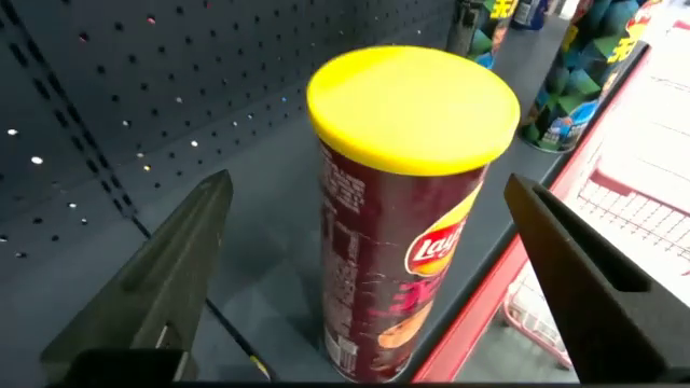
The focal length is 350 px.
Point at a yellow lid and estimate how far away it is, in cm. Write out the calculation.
Pixel: (415, 111)
Endpoints: (309, 111), (519, 111)
Size in pixels = 519 − 309 = 210 px
Real size ≈ 6.9 cm
Distance from the camera = focal length × real size / size in pixels = 350 × 6.9 / 210 = 11.5 cm
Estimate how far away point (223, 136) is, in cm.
39.6
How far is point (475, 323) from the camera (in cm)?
29.7
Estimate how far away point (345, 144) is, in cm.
10.7
